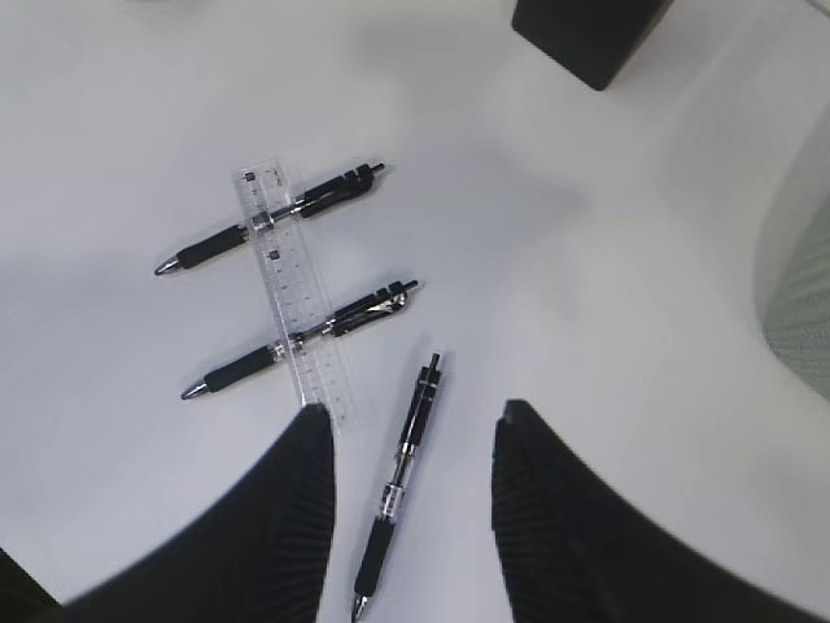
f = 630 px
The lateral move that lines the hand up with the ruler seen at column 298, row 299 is 62 mm left.
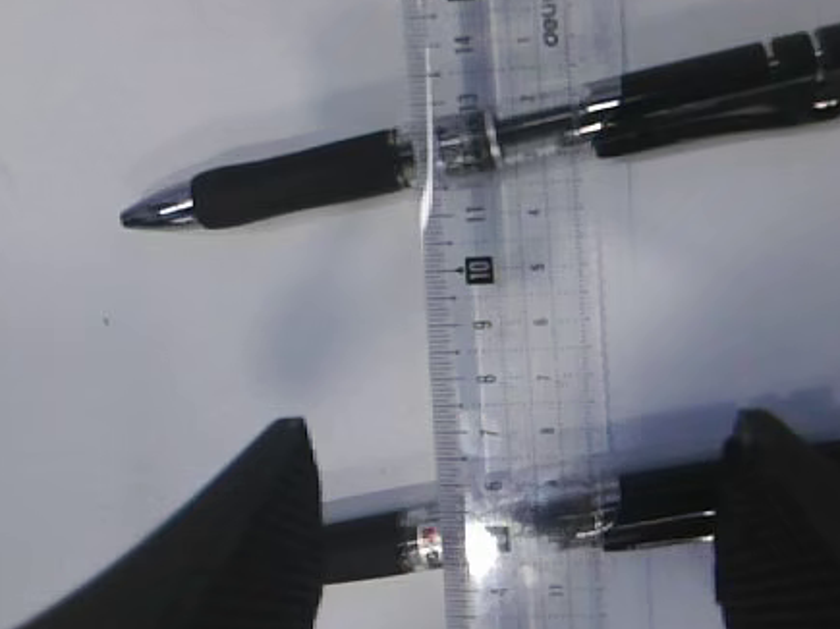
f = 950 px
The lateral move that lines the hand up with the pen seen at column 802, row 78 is 51 mm right.
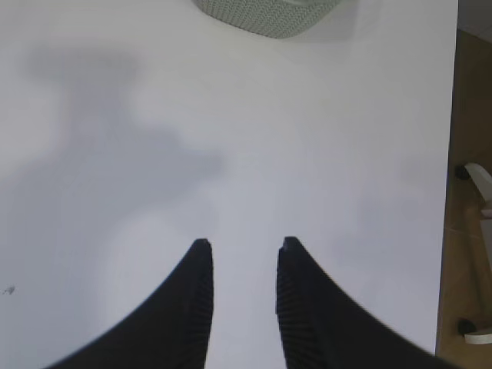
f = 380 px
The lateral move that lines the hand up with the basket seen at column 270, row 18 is 30 mm right.
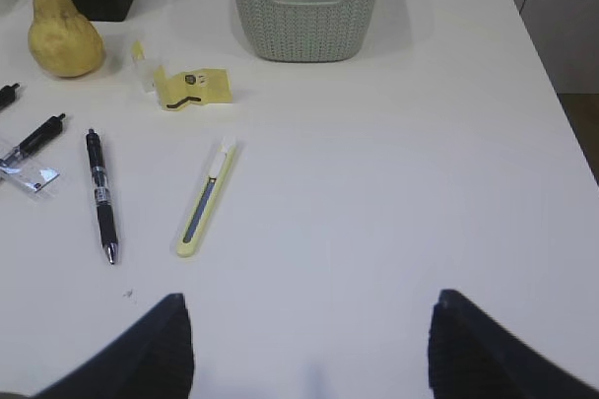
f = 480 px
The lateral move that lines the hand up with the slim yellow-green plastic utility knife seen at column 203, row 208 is 82 mm left.
